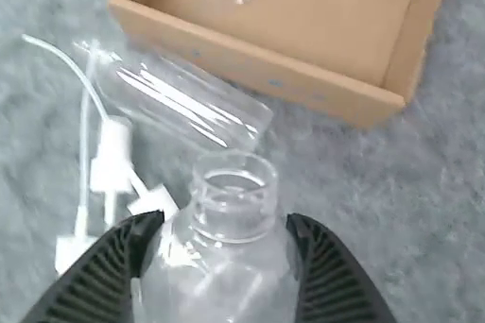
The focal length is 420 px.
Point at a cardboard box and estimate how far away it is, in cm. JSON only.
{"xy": [330, 36], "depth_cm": 27.7}
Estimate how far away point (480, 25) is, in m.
0.28
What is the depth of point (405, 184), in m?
0.26
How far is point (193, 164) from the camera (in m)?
0.26
